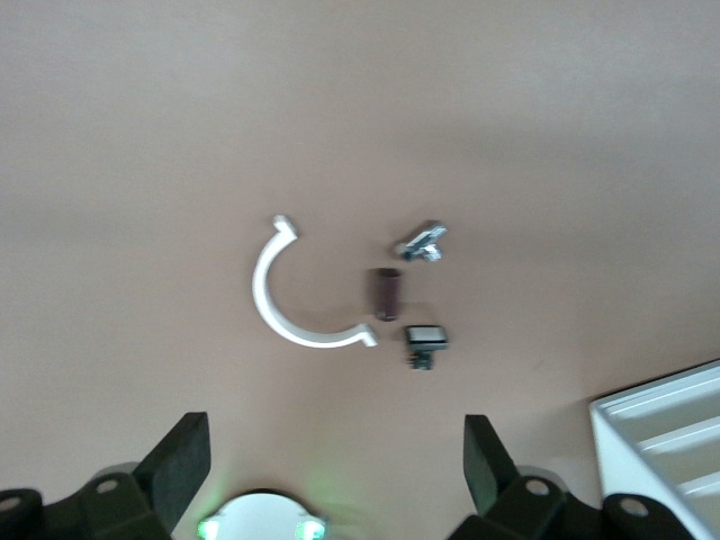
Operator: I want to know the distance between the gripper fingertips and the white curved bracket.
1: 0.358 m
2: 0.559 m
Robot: 1: 0.358 m
